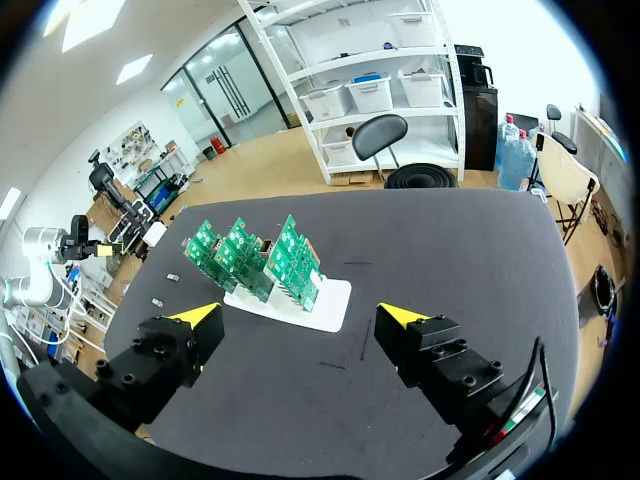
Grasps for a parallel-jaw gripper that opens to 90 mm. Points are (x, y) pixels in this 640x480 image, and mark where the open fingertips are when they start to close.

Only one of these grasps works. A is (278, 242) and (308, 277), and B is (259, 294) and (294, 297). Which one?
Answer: A

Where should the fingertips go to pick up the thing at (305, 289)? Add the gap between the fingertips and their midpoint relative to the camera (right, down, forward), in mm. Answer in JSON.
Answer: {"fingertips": [[275, 294], [305, 225]], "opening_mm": 89, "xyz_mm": [-16, 25, 221]}

